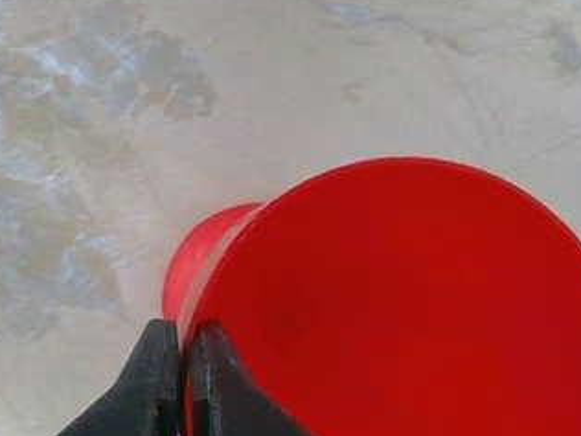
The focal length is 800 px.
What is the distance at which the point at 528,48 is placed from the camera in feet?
1.13

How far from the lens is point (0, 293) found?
0.965 ft

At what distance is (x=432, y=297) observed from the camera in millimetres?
153

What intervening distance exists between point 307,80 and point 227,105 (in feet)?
0.11

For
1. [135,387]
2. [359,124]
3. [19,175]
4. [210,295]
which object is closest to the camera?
[135,387]

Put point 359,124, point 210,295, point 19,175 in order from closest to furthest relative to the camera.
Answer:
point 210,295
point 19,175
point 359,124

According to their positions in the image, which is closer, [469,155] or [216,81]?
[216,81]

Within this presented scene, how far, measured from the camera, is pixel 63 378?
0.30 metres

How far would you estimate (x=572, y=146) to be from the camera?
351mm

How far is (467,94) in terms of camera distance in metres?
0.34

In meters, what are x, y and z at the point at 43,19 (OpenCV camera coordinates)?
(-0.094, -0.075, 0.297)

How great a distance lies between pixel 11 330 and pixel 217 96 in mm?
121

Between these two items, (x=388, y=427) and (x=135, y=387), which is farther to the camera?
(x=388, y=427)

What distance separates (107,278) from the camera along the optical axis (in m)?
0.30

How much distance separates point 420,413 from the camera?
15.4 centimetres

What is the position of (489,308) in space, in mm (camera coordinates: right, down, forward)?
(36, 17, 152)

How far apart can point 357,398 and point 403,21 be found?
21.4 cm

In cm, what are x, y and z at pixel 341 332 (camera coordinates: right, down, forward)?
(0.9, 2.2, 15.3)

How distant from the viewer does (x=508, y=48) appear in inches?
13.51

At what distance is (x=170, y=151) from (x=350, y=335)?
17.3 cm

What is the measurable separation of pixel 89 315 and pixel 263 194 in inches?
3.29

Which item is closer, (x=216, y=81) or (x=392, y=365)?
(x=392, y=365)

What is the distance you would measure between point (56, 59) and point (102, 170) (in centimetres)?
4.5
